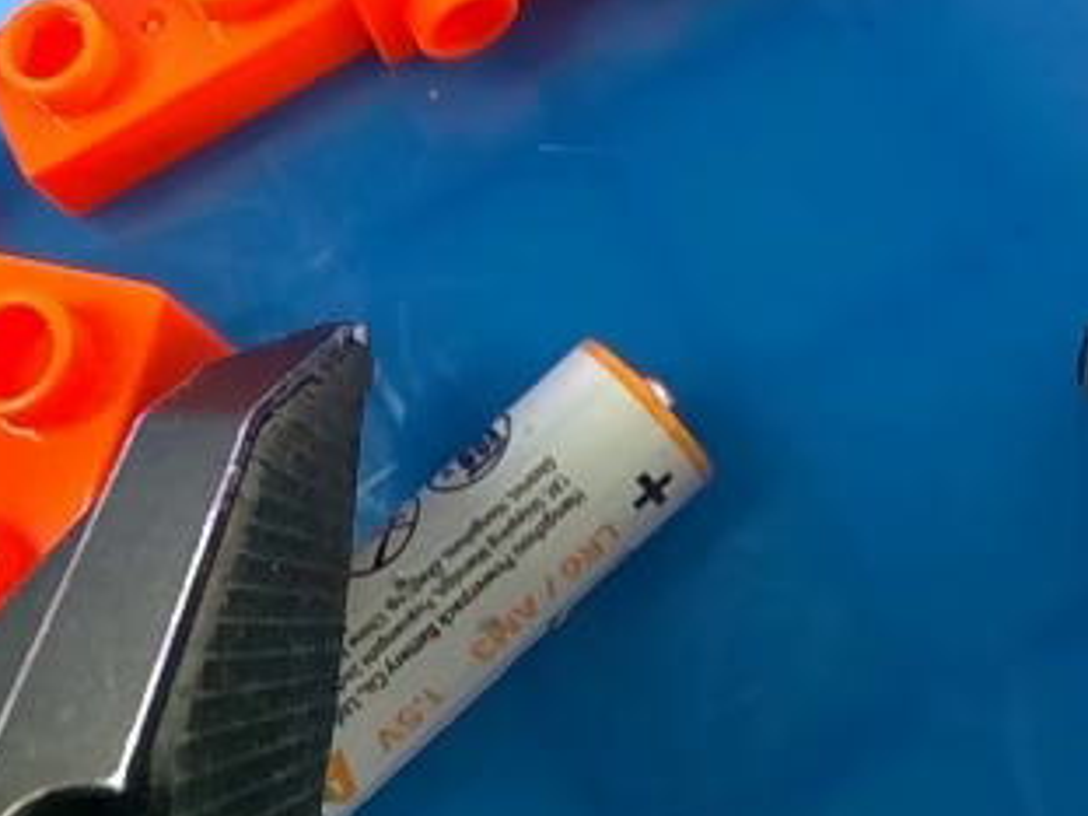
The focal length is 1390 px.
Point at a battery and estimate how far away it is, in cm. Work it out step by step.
Pixel: (488, 576)
Endpoints: (398, 513), (525, 649)
Span in pixels = √((525 − 398)² + (649 − 513)²) = 186 px
True span ≈ 1.4 cm
Distance = focal length × true span / span in pixels = 1390 × 1.4 / 186 = 10.5 cm
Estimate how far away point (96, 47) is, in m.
0.114
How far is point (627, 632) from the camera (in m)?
0.107
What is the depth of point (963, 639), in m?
0.103
